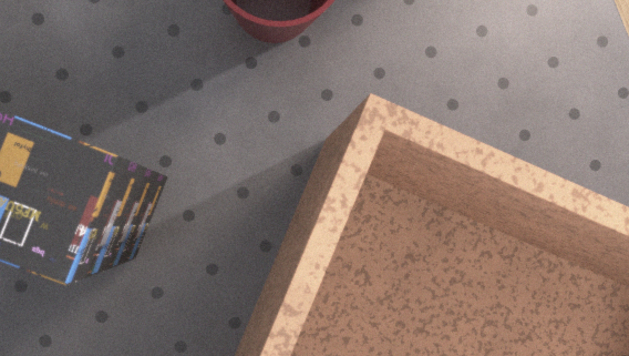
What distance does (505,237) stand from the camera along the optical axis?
1.904ft

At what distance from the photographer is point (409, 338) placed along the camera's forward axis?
0.57m

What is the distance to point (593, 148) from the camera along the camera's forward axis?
0.59m

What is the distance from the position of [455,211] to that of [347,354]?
0.12m

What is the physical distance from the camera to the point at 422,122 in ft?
1.18

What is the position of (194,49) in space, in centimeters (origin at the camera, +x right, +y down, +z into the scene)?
(-8.0, -8.6, 57.3)

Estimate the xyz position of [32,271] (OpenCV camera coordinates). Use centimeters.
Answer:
(-11.7, 3.9, 35.4)

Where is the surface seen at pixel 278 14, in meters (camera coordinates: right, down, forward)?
(-0.024, -0.109, 0.574)

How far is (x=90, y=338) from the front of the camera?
560mm

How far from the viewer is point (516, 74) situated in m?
0.59

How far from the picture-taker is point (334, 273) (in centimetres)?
57.1

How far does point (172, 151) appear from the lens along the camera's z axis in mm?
569

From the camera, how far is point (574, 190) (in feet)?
1.19
